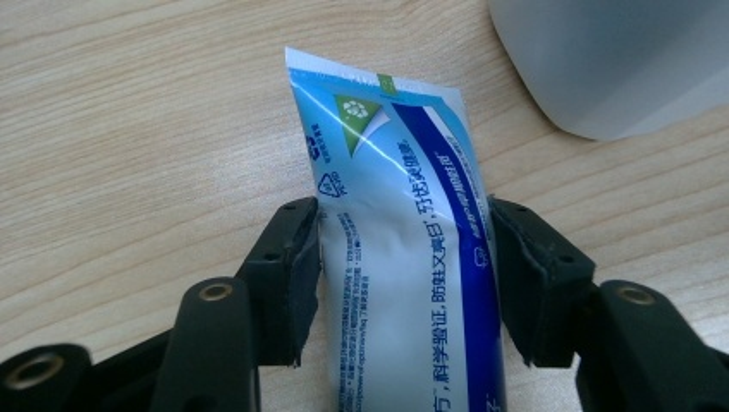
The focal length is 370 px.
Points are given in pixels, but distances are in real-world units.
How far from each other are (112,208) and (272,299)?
9.3 centimetres

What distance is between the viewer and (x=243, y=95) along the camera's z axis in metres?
0.131

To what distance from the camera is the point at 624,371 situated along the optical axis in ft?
0.175

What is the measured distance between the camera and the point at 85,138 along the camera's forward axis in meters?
0.136

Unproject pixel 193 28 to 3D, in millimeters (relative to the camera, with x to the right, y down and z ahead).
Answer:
(-64, -67, 139)

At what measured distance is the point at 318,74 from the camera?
0.094 metres

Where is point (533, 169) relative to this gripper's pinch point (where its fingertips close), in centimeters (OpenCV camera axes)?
(4.2, -1.9, 0.1)

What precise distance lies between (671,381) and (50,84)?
19.9 centimetres

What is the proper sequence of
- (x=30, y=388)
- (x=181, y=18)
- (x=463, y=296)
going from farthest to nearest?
(x=181, y=18) → (x=463, y=296) → (x=30, y=388)

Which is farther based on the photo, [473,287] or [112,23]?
[112,23]

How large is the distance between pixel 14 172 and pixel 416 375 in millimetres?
160

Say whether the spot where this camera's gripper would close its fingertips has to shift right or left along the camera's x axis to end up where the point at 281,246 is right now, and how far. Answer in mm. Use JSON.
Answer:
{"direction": "left", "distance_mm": 26}

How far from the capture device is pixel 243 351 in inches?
2.12

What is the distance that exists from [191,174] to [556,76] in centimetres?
11.6

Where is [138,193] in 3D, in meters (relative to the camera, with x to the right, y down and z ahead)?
(-0.079, -0.005, 0.129)

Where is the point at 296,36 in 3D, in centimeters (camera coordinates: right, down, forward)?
(-2.4, -6.1, 13.3)

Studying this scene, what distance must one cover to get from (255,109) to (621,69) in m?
0.106

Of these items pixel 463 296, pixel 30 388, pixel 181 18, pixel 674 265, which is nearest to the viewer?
pixel 30 388

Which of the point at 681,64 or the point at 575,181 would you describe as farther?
the point at 575,181

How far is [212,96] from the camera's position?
5.23 inches

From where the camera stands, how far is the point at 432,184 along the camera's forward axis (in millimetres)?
85

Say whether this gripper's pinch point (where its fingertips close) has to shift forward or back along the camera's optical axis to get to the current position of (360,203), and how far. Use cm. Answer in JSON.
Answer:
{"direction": "back", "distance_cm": 2.2}

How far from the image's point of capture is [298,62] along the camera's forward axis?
93 millimetres

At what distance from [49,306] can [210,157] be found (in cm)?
7.4

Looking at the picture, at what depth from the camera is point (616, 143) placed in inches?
4.43

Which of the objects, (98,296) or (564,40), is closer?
(564,40)

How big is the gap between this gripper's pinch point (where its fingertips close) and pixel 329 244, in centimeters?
3.1
